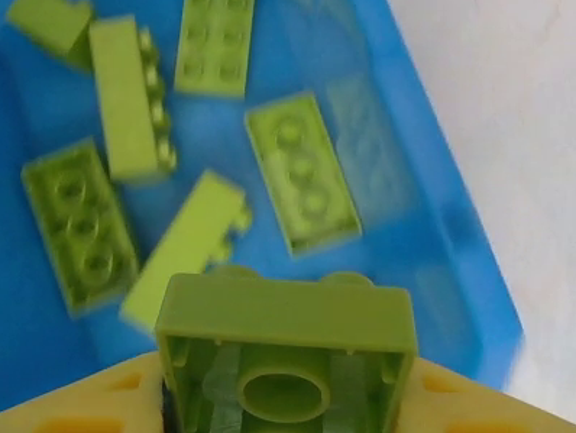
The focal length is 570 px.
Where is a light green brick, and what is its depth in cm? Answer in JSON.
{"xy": [301, 173], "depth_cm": 24.6}
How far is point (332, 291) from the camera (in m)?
0.071
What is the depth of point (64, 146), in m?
0.259
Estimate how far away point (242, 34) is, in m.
0.255
